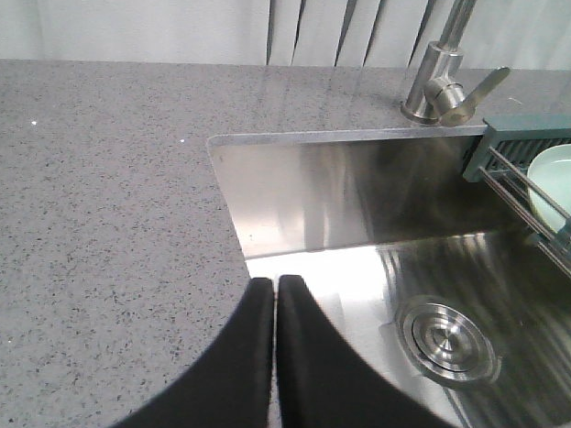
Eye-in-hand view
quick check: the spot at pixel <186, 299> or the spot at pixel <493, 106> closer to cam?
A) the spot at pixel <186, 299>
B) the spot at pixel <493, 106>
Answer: A
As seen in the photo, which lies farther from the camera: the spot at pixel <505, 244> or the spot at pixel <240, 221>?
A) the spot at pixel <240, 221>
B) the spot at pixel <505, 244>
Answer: B
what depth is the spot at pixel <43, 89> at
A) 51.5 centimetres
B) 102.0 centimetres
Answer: A
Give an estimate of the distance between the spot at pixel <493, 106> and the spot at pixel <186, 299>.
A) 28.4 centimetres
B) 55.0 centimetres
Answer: B
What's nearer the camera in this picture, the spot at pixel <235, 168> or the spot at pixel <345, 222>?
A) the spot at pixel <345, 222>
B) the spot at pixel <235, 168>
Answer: B
